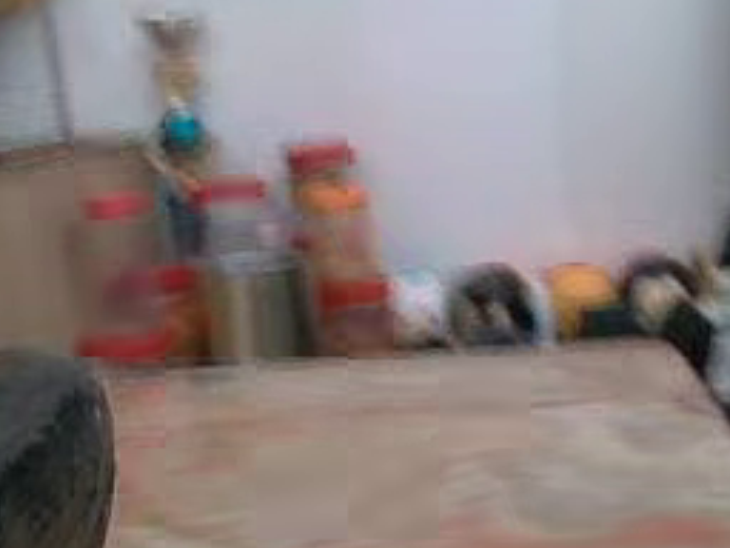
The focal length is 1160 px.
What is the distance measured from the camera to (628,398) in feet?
2.606

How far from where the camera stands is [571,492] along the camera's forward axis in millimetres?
612

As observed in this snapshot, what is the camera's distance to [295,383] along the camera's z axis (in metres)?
0.904

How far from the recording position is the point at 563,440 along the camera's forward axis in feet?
2.319

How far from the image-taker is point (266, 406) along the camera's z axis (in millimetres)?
858

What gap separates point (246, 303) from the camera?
1.327 m

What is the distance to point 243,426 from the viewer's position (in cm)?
81.9
